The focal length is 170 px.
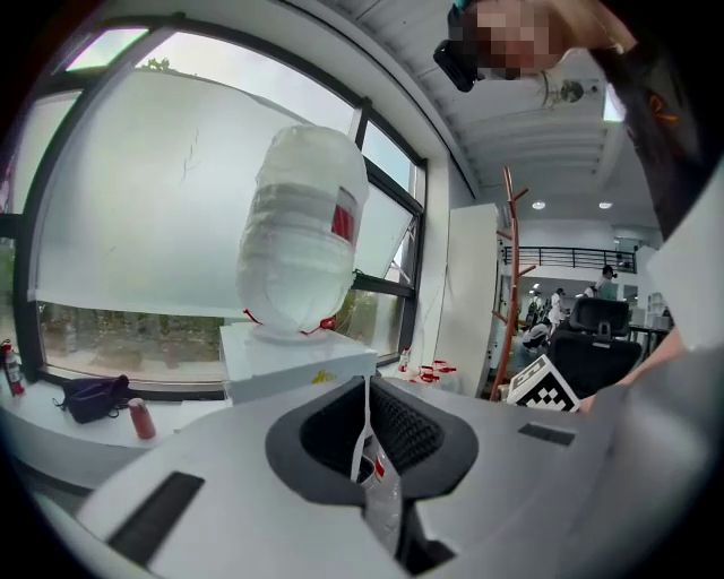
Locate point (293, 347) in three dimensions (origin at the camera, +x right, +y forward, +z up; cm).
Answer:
(-13.1, 30.0, -10.6)

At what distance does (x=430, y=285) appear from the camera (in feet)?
4.798

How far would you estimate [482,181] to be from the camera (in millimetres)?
1889

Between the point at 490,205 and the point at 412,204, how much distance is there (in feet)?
2.179

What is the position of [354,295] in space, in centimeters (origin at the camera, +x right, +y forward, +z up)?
(-6.6, 125.3, -3.2)

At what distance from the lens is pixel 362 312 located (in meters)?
1.342

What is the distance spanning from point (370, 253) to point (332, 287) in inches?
38.70

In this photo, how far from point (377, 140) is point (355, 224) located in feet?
4.813

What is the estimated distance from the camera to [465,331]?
1206 millimetres

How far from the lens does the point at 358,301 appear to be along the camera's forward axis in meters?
1.289

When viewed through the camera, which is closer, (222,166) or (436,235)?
(222,166)

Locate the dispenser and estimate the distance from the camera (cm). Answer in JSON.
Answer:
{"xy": [295, 355], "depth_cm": 27.2}

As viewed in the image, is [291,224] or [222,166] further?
[222,166]

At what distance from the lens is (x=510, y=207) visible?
59.7 cm

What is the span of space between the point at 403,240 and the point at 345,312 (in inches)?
37.22

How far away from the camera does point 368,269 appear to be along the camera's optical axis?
4.179 ft

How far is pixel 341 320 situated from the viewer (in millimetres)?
1190

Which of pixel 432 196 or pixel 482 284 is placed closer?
pixel 482 284
